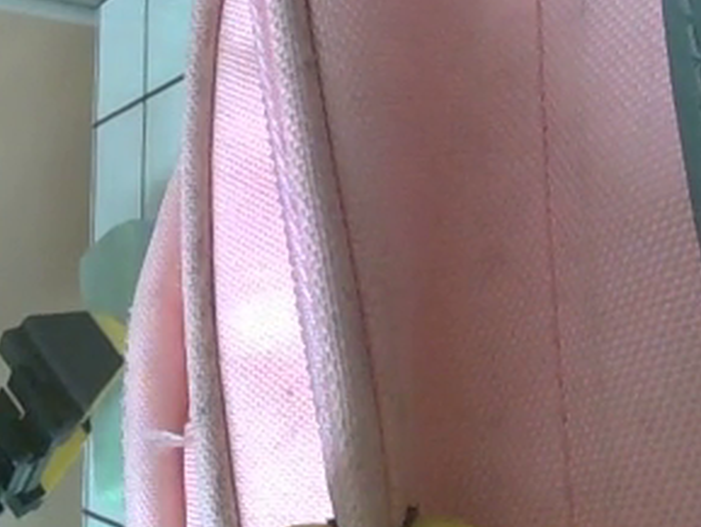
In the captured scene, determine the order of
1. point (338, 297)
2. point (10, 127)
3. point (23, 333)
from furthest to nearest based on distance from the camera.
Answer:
point (10, 127), point (23, 333), point (338, 297)

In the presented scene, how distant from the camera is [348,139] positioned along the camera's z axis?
0.11 meters

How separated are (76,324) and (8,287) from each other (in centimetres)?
27.9

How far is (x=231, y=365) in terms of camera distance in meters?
0.12

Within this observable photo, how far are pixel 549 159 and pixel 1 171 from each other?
726 millimetres

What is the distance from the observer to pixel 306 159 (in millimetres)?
100

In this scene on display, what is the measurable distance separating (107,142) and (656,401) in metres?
0.68

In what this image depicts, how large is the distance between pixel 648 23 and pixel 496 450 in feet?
0.16

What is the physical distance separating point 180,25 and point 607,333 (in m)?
0.57

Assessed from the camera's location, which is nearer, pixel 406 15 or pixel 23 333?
pixel 406 15

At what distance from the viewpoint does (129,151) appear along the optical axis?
69.6cm

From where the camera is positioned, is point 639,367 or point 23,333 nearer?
point 639,367

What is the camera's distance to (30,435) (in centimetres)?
49.5

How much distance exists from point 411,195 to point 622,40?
0.097 ft

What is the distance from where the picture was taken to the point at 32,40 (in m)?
0.79

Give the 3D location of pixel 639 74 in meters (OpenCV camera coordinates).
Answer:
(0.032, -0.021, 0.105)

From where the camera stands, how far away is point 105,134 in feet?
2.43

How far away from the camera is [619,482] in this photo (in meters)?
0.10

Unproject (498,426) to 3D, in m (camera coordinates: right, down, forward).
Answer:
(0.016, 0.018, 0.106)

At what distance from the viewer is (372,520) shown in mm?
87

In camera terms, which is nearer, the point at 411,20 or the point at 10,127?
the point at 411,20

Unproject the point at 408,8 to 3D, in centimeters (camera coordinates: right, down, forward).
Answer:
(0.7, -3.1, 11.5)

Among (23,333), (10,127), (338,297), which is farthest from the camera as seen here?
(10,127)
